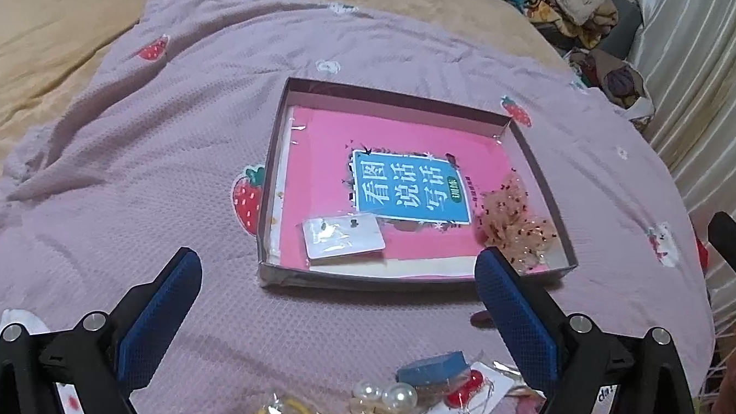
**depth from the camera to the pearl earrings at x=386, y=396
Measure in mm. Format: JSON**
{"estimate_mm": 180}

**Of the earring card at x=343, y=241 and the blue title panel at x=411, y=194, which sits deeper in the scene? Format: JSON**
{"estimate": "blue title panel"}

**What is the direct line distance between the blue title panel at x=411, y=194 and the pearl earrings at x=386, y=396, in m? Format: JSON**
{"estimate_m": 0.198}

